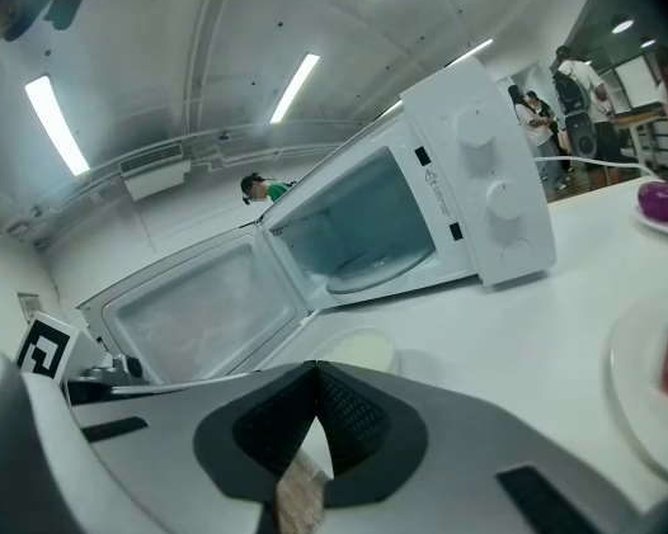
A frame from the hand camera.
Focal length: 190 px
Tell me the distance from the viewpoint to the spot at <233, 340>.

Around 11.6 in

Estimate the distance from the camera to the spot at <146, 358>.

Around 7.3 in

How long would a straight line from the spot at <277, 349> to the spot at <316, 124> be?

Around 208.2 in

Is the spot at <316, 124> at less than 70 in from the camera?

No

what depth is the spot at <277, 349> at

Around 13.6 in

